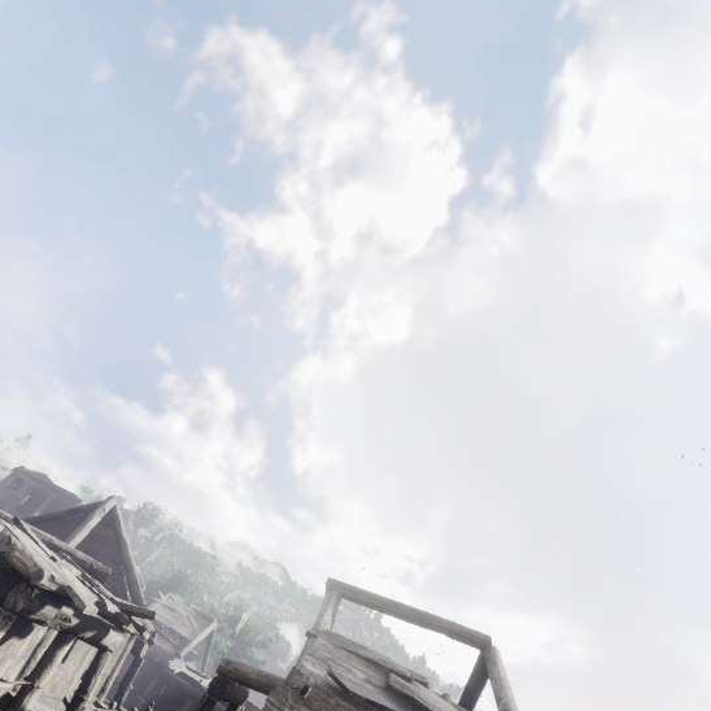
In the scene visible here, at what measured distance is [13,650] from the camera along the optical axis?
10726mm

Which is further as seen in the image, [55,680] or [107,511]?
[107,511]

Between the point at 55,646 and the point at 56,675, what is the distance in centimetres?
464

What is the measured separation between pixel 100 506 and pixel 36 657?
7.13 meters

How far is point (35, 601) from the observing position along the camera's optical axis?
27.8 ft

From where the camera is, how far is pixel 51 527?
59.8 feet

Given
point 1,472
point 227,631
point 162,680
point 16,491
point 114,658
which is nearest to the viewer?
point 114,658

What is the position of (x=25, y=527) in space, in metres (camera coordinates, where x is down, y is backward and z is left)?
(4.54, -10.47, 8.66)

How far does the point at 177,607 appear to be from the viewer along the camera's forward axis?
3003 centimetres

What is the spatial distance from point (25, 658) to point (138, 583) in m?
5.39

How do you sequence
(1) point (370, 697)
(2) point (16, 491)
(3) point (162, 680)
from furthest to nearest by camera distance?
(2) point (16, 491), (3) point (162, 680), (1) point (370, 697)

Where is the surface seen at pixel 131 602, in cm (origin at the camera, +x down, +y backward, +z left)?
(995, -1608, 900)

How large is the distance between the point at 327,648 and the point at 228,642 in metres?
34.6

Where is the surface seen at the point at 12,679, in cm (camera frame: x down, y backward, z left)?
(888, -1081, 939)

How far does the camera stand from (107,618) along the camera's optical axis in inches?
417

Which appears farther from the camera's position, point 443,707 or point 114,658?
point 114,658

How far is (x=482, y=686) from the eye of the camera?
12.0 m

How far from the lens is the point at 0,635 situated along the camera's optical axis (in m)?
7.88

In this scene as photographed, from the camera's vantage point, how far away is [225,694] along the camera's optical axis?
11223 millimetres

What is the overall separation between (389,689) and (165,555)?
83263 millimetres

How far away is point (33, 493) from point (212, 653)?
2084 centimetres

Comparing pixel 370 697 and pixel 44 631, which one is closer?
pixel 370 697

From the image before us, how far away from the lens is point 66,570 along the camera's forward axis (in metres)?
9.87
